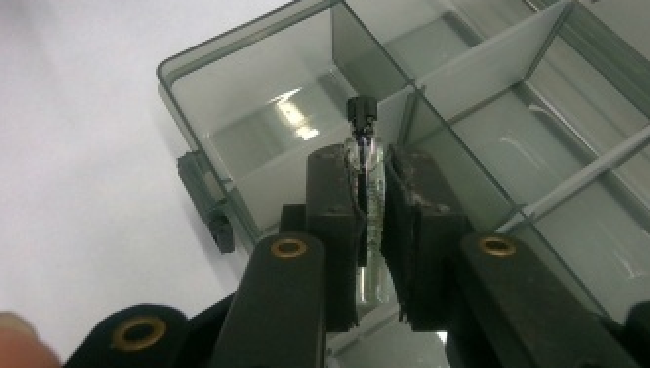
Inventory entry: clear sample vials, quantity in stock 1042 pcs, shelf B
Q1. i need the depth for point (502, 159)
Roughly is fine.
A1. ~16 cm

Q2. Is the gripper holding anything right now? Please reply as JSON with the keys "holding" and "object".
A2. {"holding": true, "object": "small clear vial with a black cap"}

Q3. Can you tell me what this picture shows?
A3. A black two-jaw gripper holds a small clear vial with a black top over a transparent plastic box split into compartments.

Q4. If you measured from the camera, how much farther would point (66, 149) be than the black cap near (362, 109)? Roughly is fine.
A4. ~7 cm

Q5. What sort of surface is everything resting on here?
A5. Everything rests on a plain white surface, probably a tabletop.

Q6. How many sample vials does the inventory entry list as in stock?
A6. 1042 pcs

